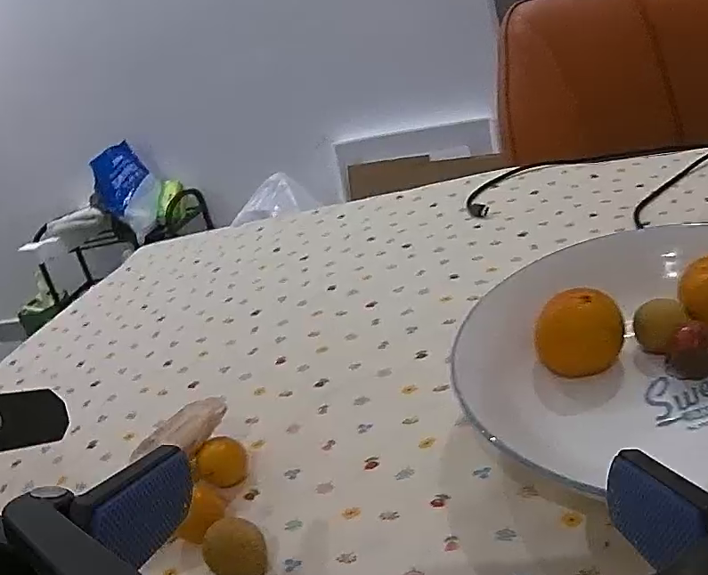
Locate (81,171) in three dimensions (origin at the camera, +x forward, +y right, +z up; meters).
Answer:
(2.137, -0.941, 0.399)

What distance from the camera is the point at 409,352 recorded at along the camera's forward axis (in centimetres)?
36.0

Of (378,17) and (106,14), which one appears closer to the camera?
(378,17)

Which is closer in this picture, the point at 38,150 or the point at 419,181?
the point at 419,181

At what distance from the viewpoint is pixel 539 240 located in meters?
0.446

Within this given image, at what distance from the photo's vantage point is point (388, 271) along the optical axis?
0.466 meters

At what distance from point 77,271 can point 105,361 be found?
198.4cm

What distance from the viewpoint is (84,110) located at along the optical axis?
202.8cm

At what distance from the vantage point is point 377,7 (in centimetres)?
165.9

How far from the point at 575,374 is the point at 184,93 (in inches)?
72.68

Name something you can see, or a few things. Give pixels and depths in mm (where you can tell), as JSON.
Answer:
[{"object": "black cable", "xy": [568, 160]}, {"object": "orange padded chair", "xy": [672, 63], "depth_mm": 674}]

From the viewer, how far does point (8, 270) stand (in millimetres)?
2449

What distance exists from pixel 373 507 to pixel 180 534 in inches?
3.28

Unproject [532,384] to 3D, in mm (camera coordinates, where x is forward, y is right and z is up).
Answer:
(284, 78, -43)

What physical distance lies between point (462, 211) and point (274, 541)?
352 mm

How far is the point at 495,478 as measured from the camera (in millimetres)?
252

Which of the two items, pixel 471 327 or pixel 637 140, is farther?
pixel 637 140

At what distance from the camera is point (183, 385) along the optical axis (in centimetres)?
39.5
